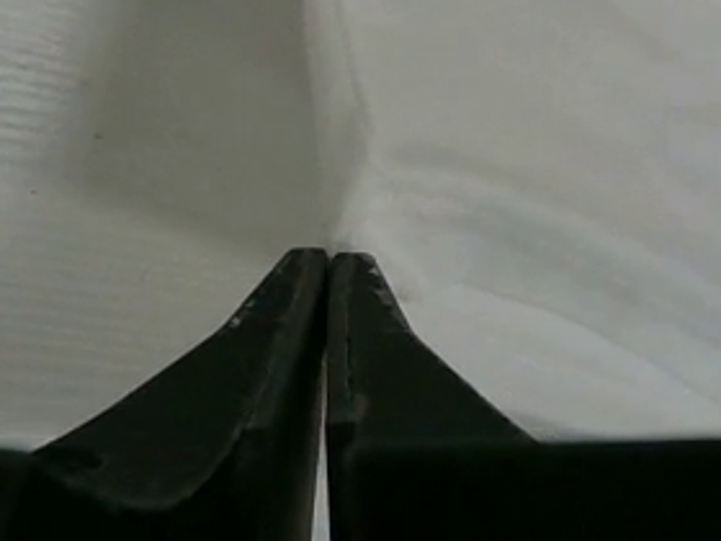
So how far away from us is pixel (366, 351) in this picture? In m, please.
Approx. 0.103m.

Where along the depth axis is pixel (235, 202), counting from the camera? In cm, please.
Approx. 23.0cm.

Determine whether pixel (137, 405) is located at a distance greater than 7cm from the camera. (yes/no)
Yes.

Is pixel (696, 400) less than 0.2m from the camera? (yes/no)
No.

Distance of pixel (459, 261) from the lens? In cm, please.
Approx. 27.0cm.

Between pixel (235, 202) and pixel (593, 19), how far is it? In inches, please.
Approx. 5.7in.

